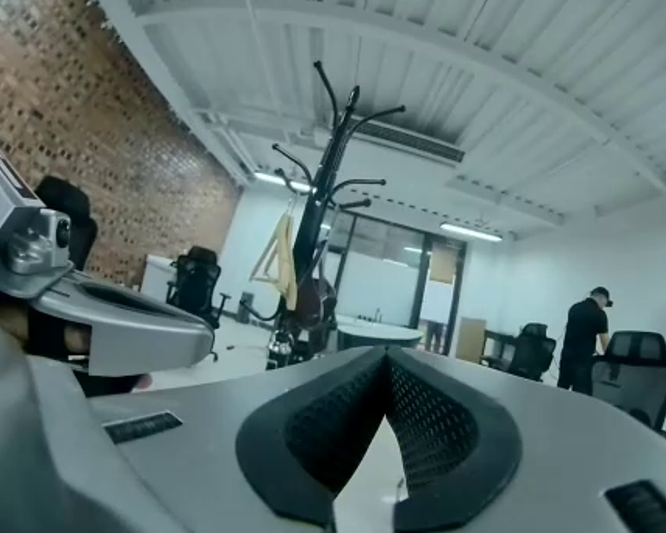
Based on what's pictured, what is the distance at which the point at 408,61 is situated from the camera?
1854 millimetres

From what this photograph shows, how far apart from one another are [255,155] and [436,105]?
4477 millimetres

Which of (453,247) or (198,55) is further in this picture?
(453,247)

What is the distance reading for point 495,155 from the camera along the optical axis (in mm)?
2775

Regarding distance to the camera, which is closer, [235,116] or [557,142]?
[557,142]

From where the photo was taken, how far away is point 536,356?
94.05 inches

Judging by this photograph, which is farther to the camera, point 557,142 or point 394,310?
point 394,310

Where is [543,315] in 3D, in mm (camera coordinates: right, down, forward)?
(4453, 1262, 3903)

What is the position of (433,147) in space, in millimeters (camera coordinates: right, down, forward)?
(1295, -1572, 2677)

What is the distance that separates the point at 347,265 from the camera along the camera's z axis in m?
6.570

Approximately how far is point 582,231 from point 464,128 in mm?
3474

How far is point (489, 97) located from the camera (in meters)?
1.863

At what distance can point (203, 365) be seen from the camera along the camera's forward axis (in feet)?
10.286

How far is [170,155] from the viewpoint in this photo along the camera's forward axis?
11.263 feet

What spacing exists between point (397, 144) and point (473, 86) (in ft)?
3.967

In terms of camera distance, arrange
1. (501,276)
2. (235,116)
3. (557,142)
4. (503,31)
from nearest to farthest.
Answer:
(503,31)
(557,142)
(235,116)
(501,276)

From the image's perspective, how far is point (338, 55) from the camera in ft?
6.727

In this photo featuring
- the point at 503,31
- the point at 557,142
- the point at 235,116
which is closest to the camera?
the point at 503,31

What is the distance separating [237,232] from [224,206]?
0.830 meters

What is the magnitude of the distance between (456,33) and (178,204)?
16.292ft

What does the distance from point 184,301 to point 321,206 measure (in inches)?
136.82

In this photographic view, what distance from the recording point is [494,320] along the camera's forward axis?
5.635m

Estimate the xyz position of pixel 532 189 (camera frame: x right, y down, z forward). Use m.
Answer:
(3.610, -1.323, 3.186)
